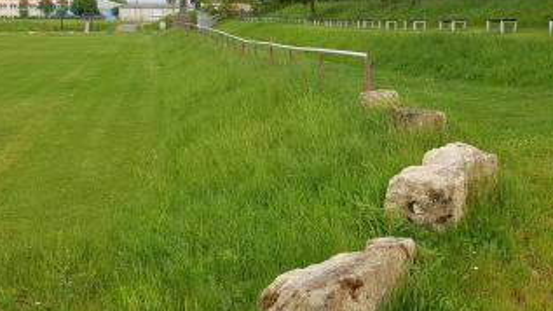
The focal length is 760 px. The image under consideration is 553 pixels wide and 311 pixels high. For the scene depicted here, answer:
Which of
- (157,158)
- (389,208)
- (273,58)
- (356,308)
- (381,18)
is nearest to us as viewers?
(356,308)

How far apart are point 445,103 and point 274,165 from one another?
6.74 metres

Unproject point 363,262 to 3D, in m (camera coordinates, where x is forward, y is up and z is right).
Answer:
(4.40, -0.62, 0.50)

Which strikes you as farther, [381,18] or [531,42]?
[381,18]

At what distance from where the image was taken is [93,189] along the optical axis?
10.1 m

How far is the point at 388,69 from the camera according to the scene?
76.1 feet

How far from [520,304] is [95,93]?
17599 millimetres

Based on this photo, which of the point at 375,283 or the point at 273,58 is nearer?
the point at 375,283

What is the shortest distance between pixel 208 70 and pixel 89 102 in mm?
3678

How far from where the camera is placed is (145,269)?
19.3 ft

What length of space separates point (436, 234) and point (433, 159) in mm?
854

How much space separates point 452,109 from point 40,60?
79.3ft

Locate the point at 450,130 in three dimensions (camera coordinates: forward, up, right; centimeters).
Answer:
(894, 30, 209)

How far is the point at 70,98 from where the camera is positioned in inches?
780

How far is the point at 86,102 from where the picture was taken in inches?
752

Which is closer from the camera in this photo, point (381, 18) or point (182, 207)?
point (182, 207)

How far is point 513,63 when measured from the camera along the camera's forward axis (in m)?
18.1

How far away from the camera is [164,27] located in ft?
252

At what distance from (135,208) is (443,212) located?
3.88 metres

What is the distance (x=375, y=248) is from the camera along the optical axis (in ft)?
15.2

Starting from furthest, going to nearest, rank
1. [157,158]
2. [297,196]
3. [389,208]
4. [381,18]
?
1. [381,18]
2. [157,158]
3. [297,196]
4. [389,208]

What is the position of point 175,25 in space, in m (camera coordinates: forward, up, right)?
(69.20, 11.78, -9.10)

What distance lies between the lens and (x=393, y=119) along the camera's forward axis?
908cm
